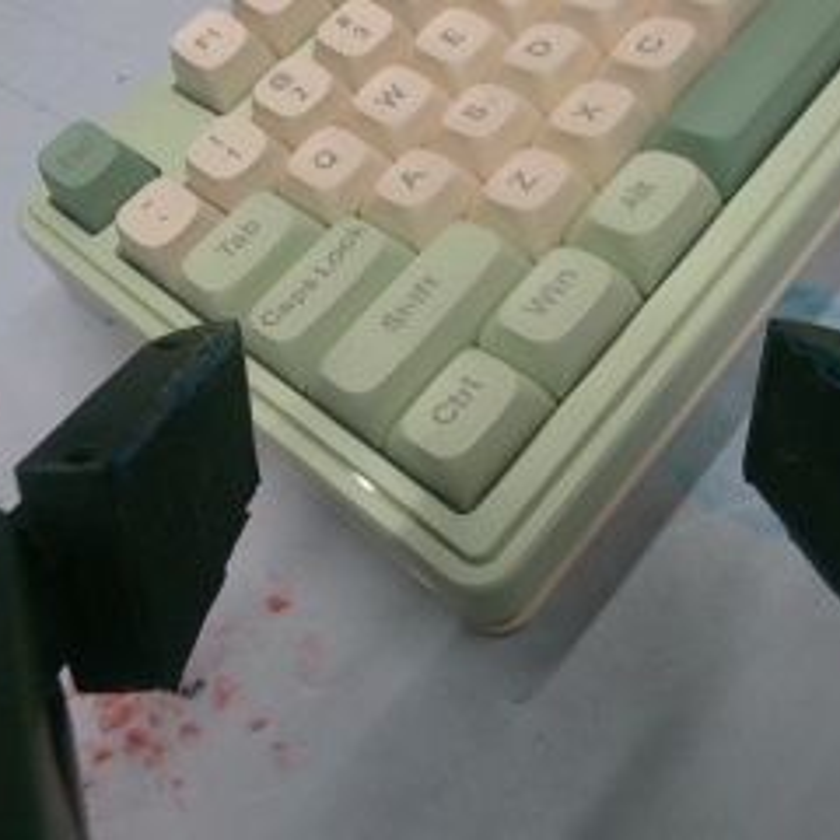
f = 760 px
### Reading the picture downward from its upper edge, which comes last, the green spacebar or the Ctrl key at (481,411)?
The Ctrl key.

### If the Ctrl key at (481,411) rolls and bumps the green spacebar, does the green spacebar get pushed right or left as the camera sees it?
Right.

### If every pixel's x is replaced by the image width minus x, which side of the Ctrl key at (481,411) does the green spacebar land on, left or right?
Left.

### Using the usual image convention with the origin at the top-left corner, which has a smaller row index: the green spacebar or the Ctrl key at (481,411)?
The green spacebar.

